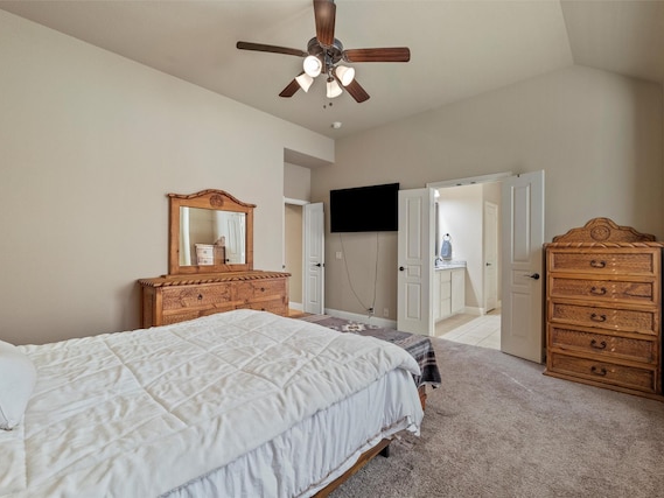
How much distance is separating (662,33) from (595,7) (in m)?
0.51

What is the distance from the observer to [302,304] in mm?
5817

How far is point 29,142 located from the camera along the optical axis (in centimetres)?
266

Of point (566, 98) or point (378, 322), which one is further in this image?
point (378, 322)

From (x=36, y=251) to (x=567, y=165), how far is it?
4.94m

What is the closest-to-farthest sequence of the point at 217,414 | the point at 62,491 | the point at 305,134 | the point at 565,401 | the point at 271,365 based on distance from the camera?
the point at 62,491
the point at 217,414
the point at 271,365
the point at 565,401
the point at 305,134

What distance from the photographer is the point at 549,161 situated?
3.21 metres

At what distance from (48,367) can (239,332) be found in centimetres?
82

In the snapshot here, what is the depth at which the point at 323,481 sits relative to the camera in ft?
3.78

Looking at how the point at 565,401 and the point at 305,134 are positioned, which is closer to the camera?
the point at 565,401

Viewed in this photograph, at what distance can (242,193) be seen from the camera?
403 centimetres

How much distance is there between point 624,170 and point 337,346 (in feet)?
10.6

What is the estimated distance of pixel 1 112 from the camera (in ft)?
8.39

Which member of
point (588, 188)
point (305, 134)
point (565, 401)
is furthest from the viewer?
point (305, 134)

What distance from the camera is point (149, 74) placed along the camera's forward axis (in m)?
3.27

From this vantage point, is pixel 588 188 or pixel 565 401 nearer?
pixel 565 401

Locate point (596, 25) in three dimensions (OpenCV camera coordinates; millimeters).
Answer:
(2097, -1770, 2353)

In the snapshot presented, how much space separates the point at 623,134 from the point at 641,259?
4.06 ft

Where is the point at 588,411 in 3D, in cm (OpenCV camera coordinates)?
(189, 120, 219)

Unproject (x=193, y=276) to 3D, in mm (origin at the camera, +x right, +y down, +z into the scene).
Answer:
(-1457, 298, 3375)

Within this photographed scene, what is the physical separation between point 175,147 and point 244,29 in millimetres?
1435

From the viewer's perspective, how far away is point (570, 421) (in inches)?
81.5

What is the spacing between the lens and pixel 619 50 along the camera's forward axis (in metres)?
2.50
